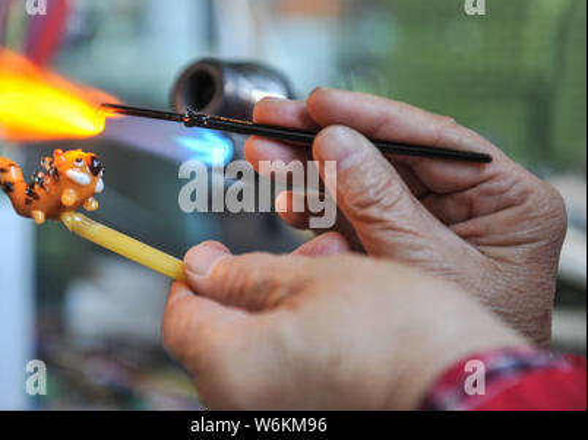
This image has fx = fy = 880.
In this image, the depth of the black metal pipe at (225, 88) is roughly 402 mm.
Of the glass tiger figurine at (53, 184) and the surface at (569, 320), the more remote from the camera is the surface at (569, 320).
Looking through the camera, the yellow glass rod at (123, 244) is about 347 mm away.
Along the camera's viewing axis, the surface at (363, 284) is 302 mm out.
The surface at (569, 320) lies at a distance from the black metal pipe at (225, 88) of about 254 mm.
The estimated depth of the surface at (362, 355) from the camera is 292 mm.
